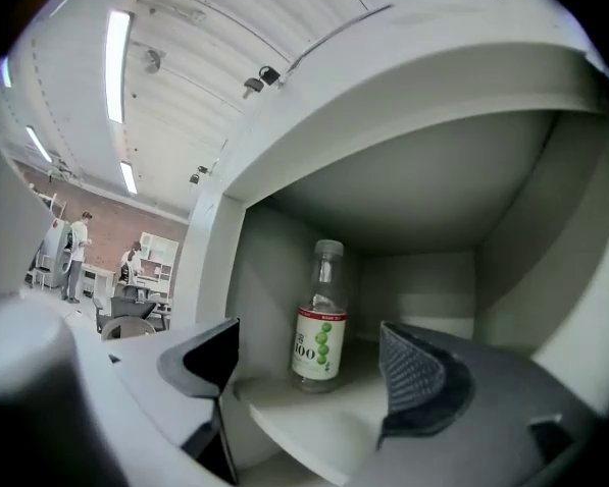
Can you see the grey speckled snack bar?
Nope
Depth reading at point column 322, row 268, in mm? Number only.
197
Where in the image do you see the bottle, and how far from the camera (in mm)?
column 320, row 318, 166mm
Which is the far one, point column 408, row 294 or point column 371, row 273?
point column 371, row 273
